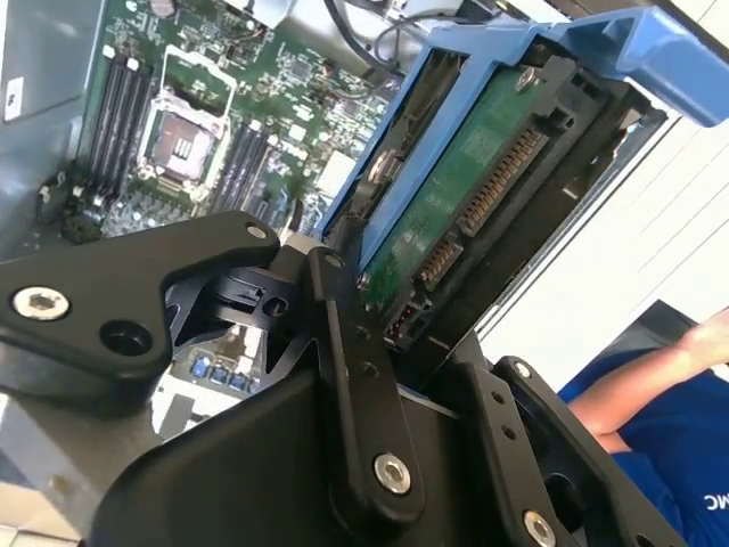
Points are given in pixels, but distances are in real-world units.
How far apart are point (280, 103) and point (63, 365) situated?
41.6cm

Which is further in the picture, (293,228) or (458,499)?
(293,228)

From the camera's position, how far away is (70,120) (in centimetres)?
41.9

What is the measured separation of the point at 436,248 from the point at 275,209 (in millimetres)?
406

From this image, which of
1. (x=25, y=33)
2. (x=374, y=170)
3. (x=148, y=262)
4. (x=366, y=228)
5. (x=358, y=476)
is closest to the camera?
(x=358, y=476)

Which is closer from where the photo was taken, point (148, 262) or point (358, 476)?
point (358, 476)

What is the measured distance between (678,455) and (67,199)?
3.494ft

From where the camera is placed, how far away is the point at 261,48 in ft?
1.35

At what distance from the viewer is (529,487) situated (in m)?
0.08

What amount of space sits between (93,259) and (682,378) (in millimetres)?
1017

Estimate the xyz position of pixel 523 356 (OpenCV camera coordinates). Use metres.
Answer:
(0.234, 0.123, 0.654)

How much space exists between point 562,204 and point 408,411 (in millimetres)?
54

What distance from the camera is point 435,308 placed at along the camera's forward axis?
10.9 centimetres

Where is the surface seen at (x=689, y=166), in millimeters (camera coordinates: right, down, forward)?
(367, -117, 500)

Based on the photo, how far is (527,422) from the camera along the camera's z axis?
0.363 feet

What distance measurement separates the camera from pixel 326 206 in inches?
19.33

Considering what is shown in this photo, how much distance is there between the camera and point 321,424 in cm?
7.6

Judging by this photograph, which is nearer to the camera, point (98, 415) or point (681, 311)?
point (98, 415)

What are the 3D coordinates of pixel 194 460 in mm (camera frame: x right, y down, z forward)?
(-23, 26, 61)

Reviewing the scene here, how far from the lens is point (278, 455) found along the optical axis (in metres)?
0.07

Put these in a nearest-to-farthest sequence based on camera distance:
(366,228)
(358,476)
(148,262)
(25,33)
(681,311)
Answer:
(358,476), (148,262), (366,228), (25,33), (681,311)

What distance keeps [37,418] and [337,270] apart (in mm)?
69

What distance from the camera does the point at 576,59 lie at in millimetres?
93
